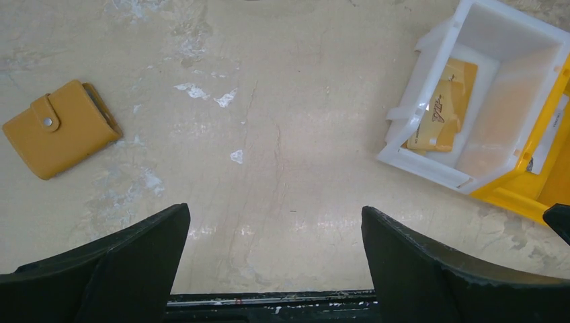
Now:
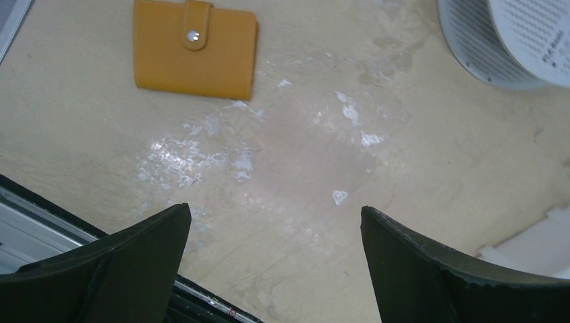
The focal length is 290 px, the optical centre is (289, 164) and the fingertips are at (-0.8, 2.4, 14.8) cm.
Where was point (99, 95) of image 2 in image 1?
[31, 203]
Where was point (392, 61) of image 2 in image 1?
[196, 36]
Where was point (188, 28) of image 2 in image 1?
[42, 119]
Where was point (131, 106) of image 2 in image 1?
[54, 196]
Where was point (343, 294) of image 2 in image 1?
[305, 229]
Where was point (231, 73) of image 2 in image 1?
[92, 127]
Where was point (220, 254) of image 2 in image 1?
[188, 259]
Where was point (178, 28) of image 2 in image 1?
[36, 124]
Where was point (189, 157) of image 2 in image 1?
[115, 203]
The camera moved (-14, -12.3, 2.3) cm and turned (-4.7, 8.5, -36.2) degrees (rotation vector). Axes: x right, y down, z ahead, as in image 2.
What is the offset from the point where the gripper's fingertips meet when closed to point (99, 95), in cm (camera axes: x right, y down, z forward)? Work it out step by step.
In image 1: (31, 203)
Lens distortion: small
Corrected for the turn = (31, 203) rotated by (4.7, -8.5, 36.2) degrees = (-20, -18)
Disparity in x = -20 - 99 = -119 px
Pixels from centre = -20 - 289 = -309 px
Depth = (focal length * move right - pixels from centre * move ahead) / disparity = (290 * (-14) - (-309) * 2.3) / (-119) = (-4060 - (-710.7)) / (-119) = -3349.3 / (-119) = 28.1 cm
Right of the camera ~ -18.6 cm
Down from the camera ~ -6.7 cm
From the fingertips = (right, down, depth) - fingertips = (-18.6, -6.7, 28.1) - (-0.8, 2.4, 14.8) = (-17.8, -9.1, 13.3) cm
Is that point where the fingertips would close? no
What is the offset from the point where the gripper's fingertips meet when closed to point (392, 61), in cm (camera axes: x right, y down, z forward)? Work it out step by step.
In image 1: (196, 36)
Lens distortion: small
Corrected for the turn = (196, 36) rotated by (4.7, -8.5, 36.2) degrees = (255, -45)
Disparity in x = 255 - 392 = -137 px
Pixels from centre = 255 - 289 = -34 px
Depth = (focal length * move right - pixels from centre * move ahead) / disparity = (290 * (-14) - (-34) * 2.3) / (-137) = (-4060 - (-78.2)) / (-137) = -3981.8 / (-137) = 29.1 cm
Right of the camera ~ 10.5 cm
Down from the camera ~ -10.4 cm
From the fingertips = (right, down, depth) - fingertips = (10.5, -10.4, 29.1) - (-0.8, 2.4, 14.8) = (11.3, -12.8, 14.3) cm
Is that point where the fingertips would close? no
